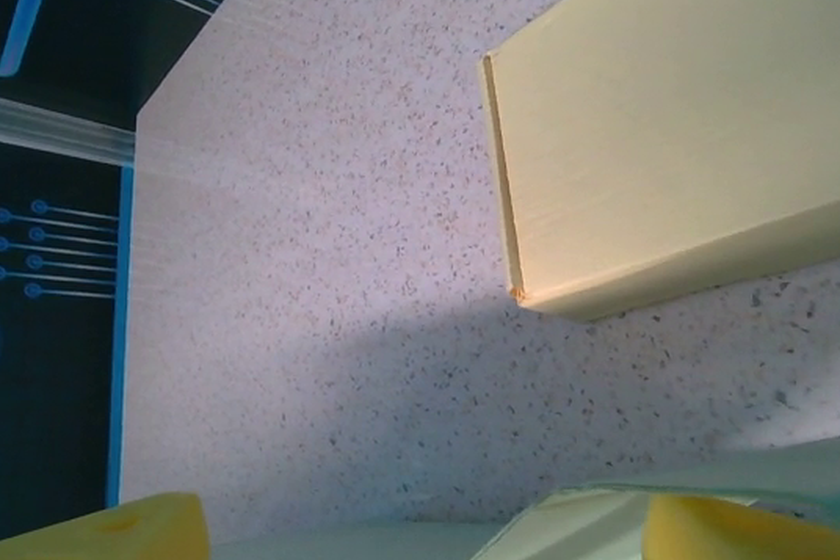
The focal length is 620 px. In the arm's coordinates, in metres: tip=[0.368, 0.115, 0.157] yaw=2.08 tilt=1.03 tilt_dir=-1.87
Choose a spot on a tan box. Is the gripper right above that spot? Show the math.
Tan box: pixel (702, 115)
Spot straight below the gripper: (776, 470)
Gap right in the picture ≈ 0.006 m, after correcting for the viewing angle (in raw pixels, the point is left of the landing spot)
Gap up in the picture ≈ 0.101 m
Picture right, in the arm's axes = (cos(yaw), sin(yaw)) = (cos(2.08), sin(2.08)) = (-0.487, 0.873)
Picture up, in the arm's axes = (-sin(yaw), cos(yaw)) = (-0.873, -0.487)
Move = gap right × picture right + gap up × picture up = 0.006 × (-0.487, 0.873) + 0.101 × (-0.873, -0.487) = (-0.091, -0.044) m
New position = tip + move = (0.368, 0.115) + (-0.091, -0.044) = (0.277, 0.071) m
Distance to move = √((-0.091)² + (-0.044)²) = 0.101 m
Lined up (within 0.02 m)? 0.101 ≥ 0.02, so no
